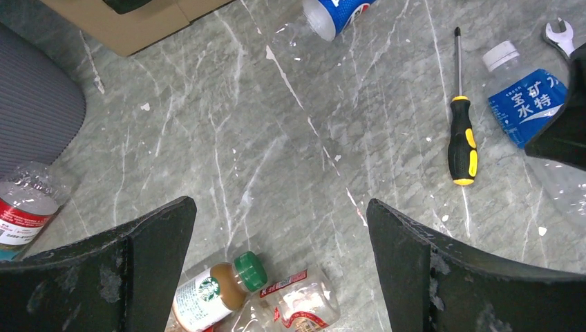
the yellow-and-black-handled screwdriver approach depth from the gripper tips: 138 mm
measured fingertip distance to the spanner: 430 mm
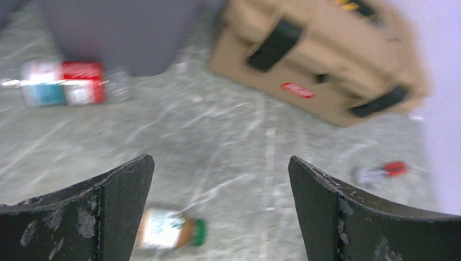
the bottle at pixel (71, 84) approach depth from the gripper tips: 173 mm
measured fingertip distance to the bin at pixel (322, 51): 329 mm
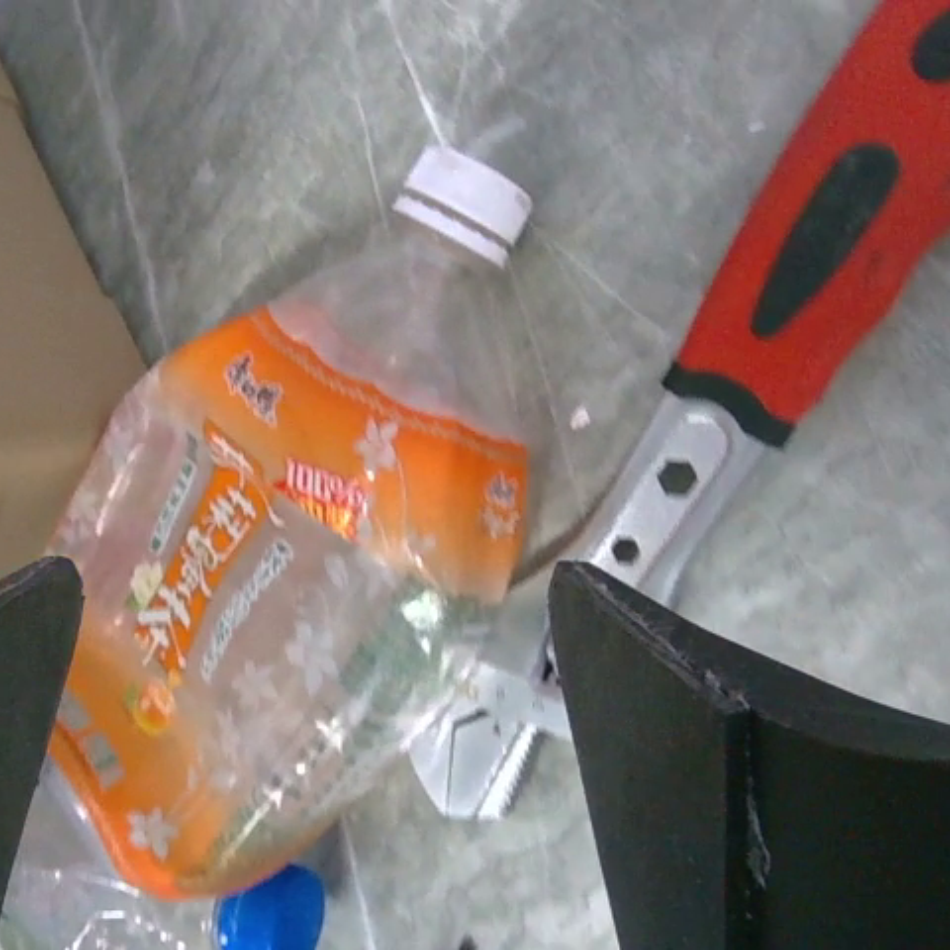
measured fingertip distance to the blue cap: 136 mm
